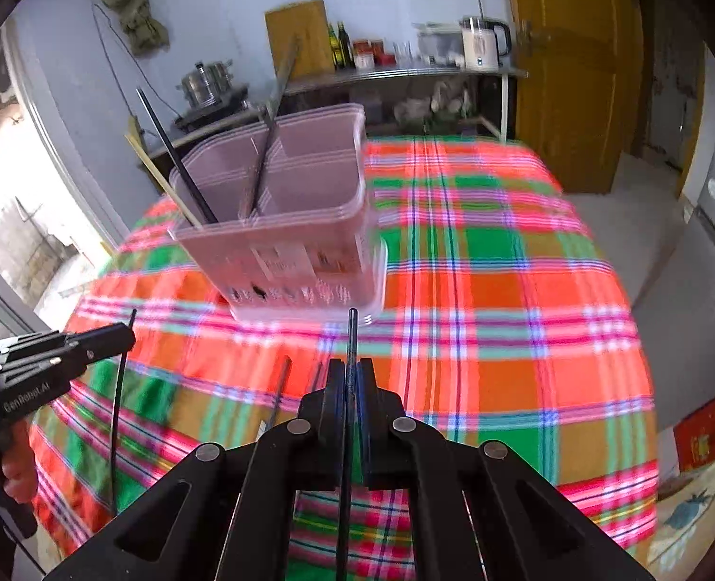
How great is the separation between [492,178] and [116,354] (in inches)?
16.48

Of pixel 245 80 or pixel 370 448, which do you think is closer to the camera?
pixel 370 448

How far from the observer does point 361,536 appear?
0.444 feet

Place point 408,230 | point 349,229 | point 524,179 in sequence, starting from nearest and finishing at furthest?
point 349,229 < point 408,230 < point 524,179

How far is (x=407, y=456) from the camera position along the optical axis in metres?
0.070

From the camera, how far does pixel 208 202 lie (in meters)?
0.209

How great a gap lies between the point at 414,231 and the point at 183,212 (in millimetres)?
213

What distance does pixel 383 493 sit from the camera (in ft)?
0.500

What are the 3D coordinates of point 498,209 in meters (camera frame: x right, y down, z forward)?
(0.153, -0.088, 0.282)

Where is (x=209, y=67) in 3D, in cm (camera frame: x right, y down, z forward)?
(-67.5, -104.6, 93.4)

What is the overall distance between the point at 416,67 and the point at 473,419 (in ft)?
4.325

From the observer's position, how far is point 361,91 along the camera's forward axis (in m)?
1.235

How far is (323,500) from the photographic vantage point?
0.154 meters

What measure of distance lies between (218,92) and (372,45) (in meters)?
0.792

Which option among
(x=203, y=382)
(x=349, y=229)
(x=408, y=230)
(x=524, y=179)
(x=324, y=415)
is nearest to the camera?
(x=324, y=415)

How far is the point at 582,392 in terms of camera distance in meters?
0.155

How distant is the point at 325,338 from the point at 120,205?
1402 millimetres

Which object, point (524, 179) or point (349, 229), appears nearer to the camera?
point (349, 229)

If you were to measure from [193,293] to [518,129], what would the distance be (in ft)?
4.962

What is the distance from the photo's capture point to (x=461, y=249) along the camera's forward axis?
0.859 ft

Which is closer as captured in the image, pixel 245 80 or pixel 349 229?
pixel 349 229

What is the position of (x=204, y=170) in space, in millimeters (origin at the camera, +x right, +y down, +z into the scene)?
(-132, -105, 215)

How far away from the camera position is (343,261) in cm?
18.9
